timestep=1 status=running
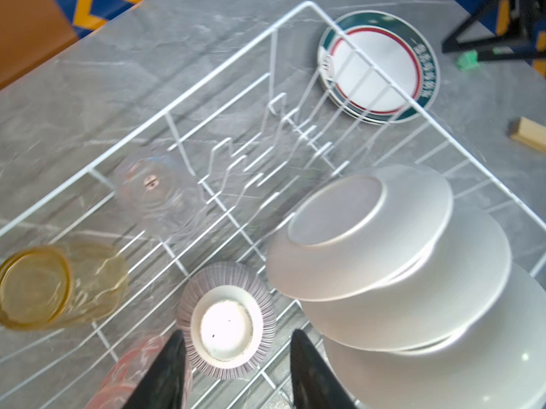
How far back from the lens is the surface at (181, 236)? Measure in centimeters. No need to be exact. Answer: ~31 cm
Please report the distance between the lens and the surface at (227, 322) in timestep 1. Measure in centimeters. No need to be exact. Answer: ~22 cm
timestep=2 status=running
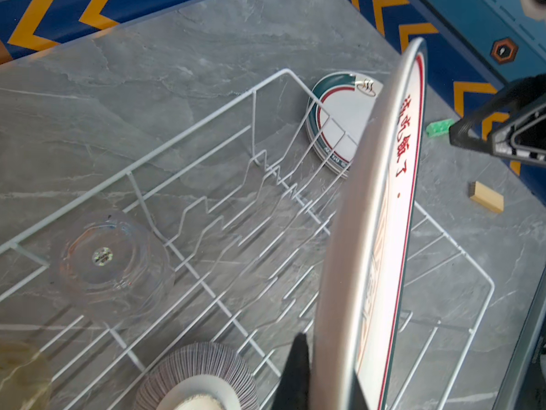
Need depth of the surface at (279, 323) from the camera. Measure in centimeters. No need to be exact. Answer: ~37 cm
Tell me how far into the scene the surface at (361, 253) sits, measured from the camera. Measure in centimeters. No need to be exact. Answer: ~8 cm
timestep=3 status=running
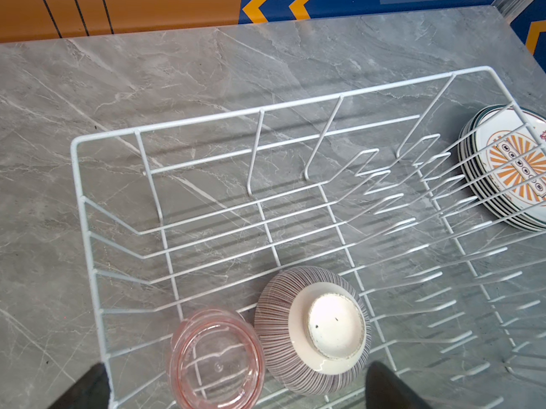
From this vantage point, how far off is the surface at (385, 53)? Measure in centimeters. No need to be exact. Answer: ~52 cm
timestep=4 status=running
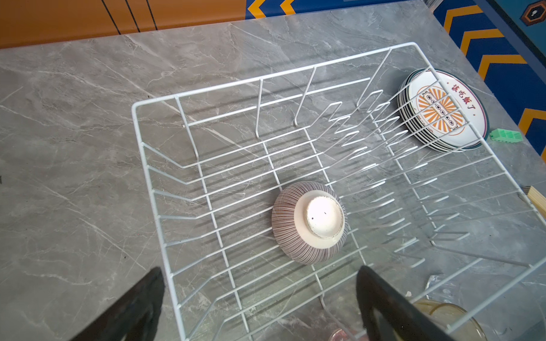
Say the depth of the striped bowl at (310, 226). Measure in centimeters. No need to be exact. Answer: ~25 cm
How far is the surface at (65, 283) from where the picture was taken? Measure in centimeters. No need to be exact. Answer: ~25 cm
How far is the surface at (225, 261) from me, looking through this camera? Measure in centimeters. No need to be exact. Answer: ~29 cm
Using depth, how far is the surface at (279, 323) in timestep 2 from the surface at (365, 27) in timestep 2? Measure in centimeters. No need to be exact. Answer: ~54 cm
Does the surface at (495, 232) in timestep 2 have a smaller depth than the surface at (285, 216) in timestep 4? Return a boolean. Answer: false
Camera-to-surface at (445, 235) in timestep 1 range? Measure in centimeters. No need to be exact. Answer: ~22 cm
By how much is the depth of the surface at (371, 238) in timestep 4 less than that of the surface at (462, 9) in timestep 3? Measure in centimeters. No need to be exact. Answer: 27 cm
